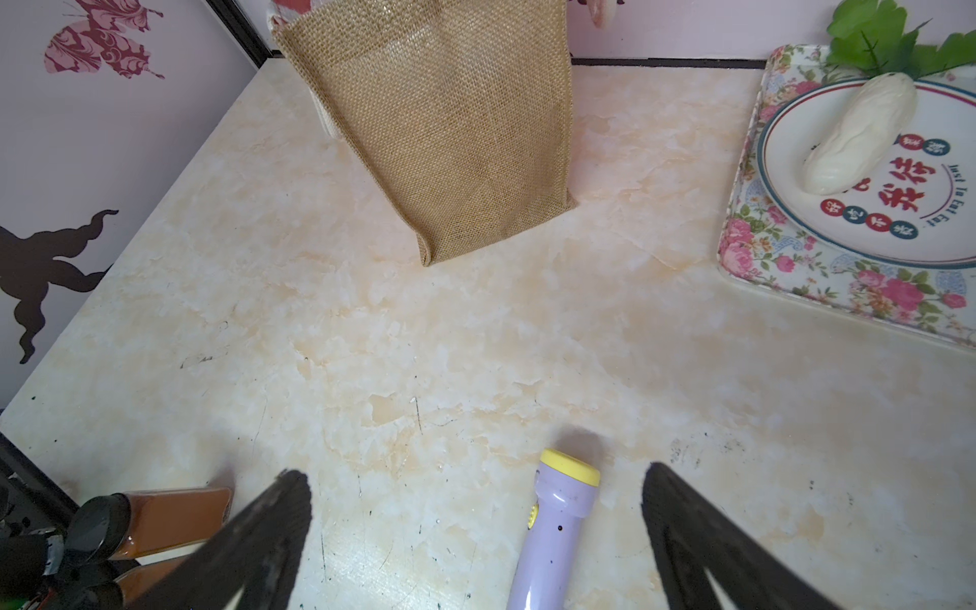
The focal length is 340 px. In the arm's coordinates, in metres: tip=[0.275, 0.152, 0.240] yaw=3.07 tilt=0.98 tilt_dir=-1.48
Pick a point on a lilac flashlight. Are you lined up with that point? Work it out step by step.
Lilac flashlight: pixel (567, 479)
Going straight down, the gripper lands at: (535, 490)
Offset right in the picture ≈ 0.025 m
Offset up in the picture ≈ 0.007 m
Picture right, in the arm's axes = (cos(yaw), sin(yaw)) = (cos(3.07), sin(3.07)) = (-0.997, 0.072)
Picture up, in the arm's axes = (-sin(yaw), cos(yaw)) = (-0.072, -0.997)
Move = offset right · picture right + offset up · picture up = 0.025 · (-0.997, 0.072) + 0.007 · (-0.072, -0.997) = (-0.025, -0.005) m
New position = tip + move = (0.275, 0.152) + (-0.025, -0.005) = (0.250, 0.147) m
Distance to move = √((-0.025)² + (-0.005)²) = 0.025 m
Lined up (within 0.02 m)? 0.025 ≥ 0.02, so no
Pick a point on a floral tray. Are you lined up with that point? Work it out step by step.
Floral tray: pixel (770, 255)
Going straight down, the gripper lands at: (535, 490)
Offset right in the picture ≈ 0.231 m
Offset up in the picture ≈ 0.183 m
Picture right, in the arm's axes = (cos(yaw), sin(yaw)) = (cos(3.07), sin(3.07)) = (-0.997, 0.072)
Picture up, in the arm's axes = (-sin(yaw), cos(yaw)) = (-0.072, -0.997)
Move = offset right · picture right + offset up · picture up = 0.231 · (-0.997, 0.072) + 0.183 · (-0.072, -0.997) = (-0.243, -0.166) m
New position = tip + move = (0.275, 0.152) + (-0.243, -0.166) = (0.032, -0.014) m
Distance to move = √((-0.243)² + (-0.166)²) = 0.294 m
Lined up (within 0.02 m)? 0.294 ≥ 0.02, so no
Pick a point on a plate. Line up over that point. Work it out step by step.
Plate: pixel (869, 219)
Going straight down, the gripper lands at: (535, 490)
Offset right in the picture ≈ 0.311 m
Offset up in the picture ≈ 0.202 m
Picture right, in the arm's axes = (cos(yaw), sin(yaw)) = (cos(3.07), sin(3.07)) = (-0.997, 0.072)
Picture up, in the arm's axes = (-sin(yaw), cos(yaw)) = (-0.072, -0.997)
Move = offset right · picture right + offset up · picture up = 0.311 · (-0.997, 0.072) + 0.202 · (-0.072, -0.997) = (-0.325, -0.179) m
New position = tip + move = (0.275, 0.152) + (-0.325, -0.179) = (-0.050, -0.027) m
Distance to move = √((-0.325)² + (-0.179)²) = 0.371 m
Lined up before the move (within 0.02 m)? 0.371 ≥ 0.02, so no
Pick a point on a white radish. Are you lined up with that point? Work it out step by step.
White radish: pixel (879, 111)
Going straight down, the gripper lands at: (535, 490)
Offset right in the picture ≈ 0.316 m
Offset up in the picture ≈ 0.268 m
Picture right, in the arm's axes = (cos(yaw), sin(yaw)) = (cos(3.07), sin(3.07)) = (-0.997, 0.072)
Picture up, in the arm's axes = (-sin(yaw), cos(yaw)) = (-0.072, -0.997)
Move = offset right · picture right + offset up · picture up = 0.316 · (-0.997, 0.072) + 0.268 · (-0.072, -0.997) = (-0.334, -0.244) m
New position = tip + move = (0.275, 0.152) + (-0.334, -0.244) = (-0.059, -0.092) m
Distance to move = √((-0.334)² + (-0.244)²) = 0.414 m
Lined up (within 0.02 m)? 0.414 ≥ 0.02, so no
